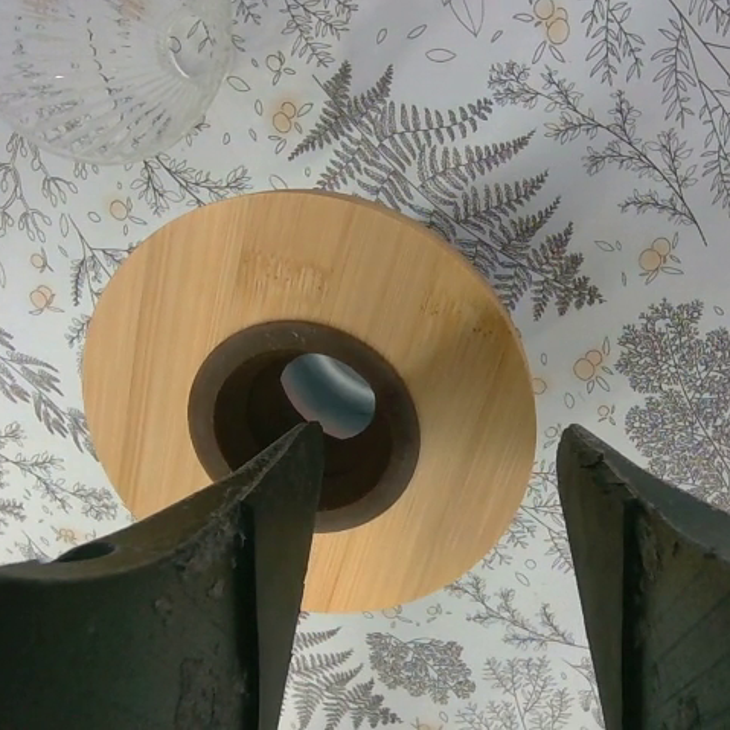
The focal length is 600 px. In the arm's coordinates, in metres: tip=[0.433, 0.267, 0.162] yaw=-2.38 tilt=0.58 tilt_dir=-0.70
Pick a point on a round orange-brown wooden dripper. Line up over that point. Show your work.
Round orange-brown wooden dripper: pixel (268, 304)
Spot straight below the gripper: (439, 433)
Gap right in the picture ≈ -0.040 m
Gap up in the picture ≈ 0.033 m
Picture right, in the arm's axes = (cos(yaw), sin(yaw)) = (cos(-2.38), sin(-2.38)) = (-0.724, -0.690)
Picture up, in the arm's axes = (-sin(yaw), cos(yaw)) = (0.690, -0.724)
Move = gap right × picture right + gap up × picture up = -0.040 × (-0.724, -0.690) + 0.033 × (0.690, -0.724) = (0.052, 0.004) m
Target = tip + move = (0.433, 0.267) + (0.052, 0.004) = (0.485, 0.271) m
Distance to move = √(0.052² + 0.004²) = 0.052 m
Already lined up (within 0.02 m)? 0.052 ≥ 0.02, so no
